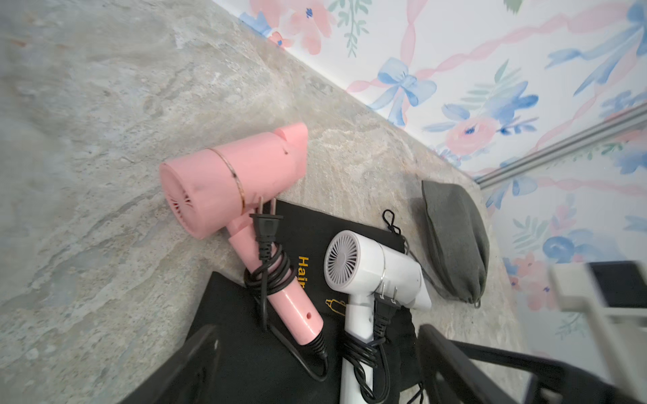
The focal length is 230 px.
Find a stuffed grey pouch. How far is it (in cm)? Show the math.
Pixel: (455, 238)
Opposite edges: (424, 246), (488, 241)
Apparent size = sqrt((488 - 424)**2 + (246 - 241)**2) = 64 px
Real size ~ 12.5 cm
Distance = focal length * real size / apparent size = 230 * 12.5 / 64 = 44.9 cm
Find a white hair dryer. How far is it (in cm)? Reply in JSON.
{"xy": [374, 269], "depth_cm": 24.9}
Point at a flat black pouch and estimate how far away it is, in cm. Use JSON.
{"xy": [231, 350], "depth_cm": 19.9}
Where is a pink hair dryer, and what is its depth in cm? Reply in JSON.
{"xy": [231, 179], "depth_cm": 18.9}
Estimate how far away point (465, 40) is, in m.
0.418
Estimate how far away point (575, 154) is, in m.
0.624
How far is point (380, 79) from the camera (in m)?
0.479
